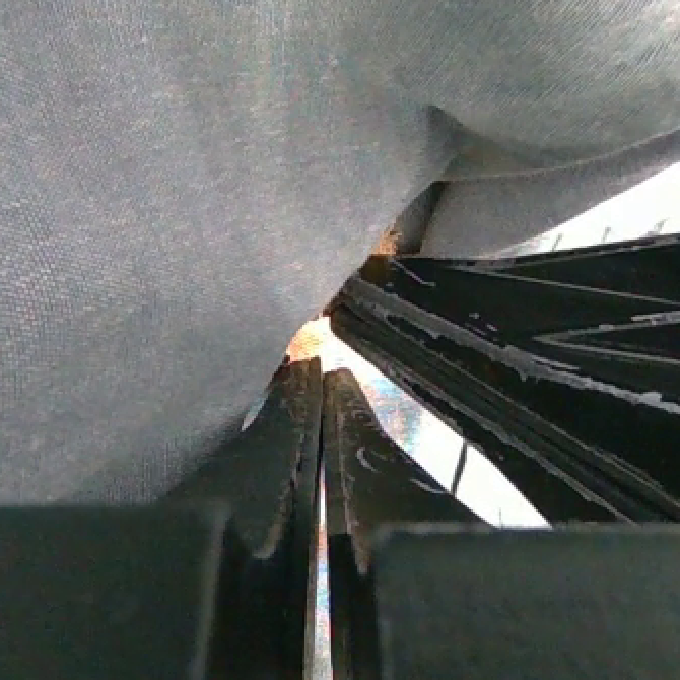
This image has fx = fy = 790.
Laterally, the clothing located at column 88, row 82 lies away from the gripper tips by 2.7 cm left.
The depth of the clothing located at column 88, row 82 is 9.1 cm.
